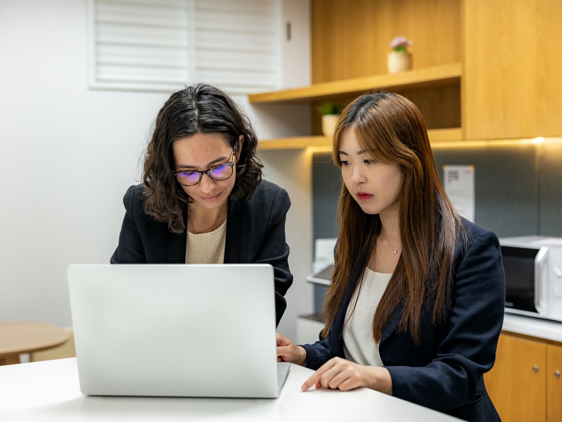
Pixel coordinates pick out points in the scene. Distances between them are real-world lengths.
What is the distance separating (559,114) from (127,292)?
1792 mm

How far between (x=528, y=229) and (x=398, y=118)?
1.58 m

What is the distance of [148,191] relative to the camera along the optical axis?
1527 millimetres

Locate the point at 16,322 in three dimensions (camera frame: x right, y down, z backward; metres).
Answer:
(-1.31, 0.55, -2.89)

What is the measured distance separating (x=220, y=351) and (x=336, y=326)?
505mm

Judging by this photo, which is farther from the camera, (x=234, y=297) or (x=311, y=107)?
(x=311, y=107)

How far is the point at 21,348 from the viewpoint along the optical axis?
2451 millimetres

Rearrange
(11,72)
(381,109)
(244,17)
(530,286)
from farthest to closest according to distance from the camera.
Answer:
(244,17) > (11,72) > (530,286) > (381,109)

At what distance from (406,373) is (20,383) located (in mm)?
790

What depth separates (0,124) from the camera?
9.79 feet

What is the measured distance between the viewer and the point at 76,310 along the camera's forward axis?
1.05m

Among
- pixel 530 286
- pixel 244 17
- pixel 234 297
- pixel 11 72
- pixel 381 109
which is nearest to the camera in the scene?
pixel 234 297

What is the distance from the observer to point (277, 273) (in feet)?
5.05

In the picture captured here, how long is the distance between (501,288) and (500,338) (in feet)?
3.77

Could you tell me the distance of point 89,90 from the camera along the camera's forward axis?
320 centimetres

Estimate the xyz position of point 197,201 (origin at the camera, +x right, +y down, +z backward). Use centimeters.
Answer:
(-22, -3, -153)

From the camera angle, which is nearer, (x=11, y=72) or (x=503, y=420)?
(x=503, y=420)

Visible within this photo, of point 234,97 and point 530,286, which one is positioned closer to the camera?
point 530,286

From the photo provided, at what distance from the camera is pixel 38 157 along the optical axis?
10.1 feet

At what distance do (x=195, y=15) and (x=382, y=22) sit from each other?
42.8 inches

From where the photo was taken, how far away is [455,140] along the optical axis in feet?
8.29

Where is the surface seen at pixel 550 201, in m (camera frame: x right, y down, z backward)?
(1.15, -0.04, -2.53)

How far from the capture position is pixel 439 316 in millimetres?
1274
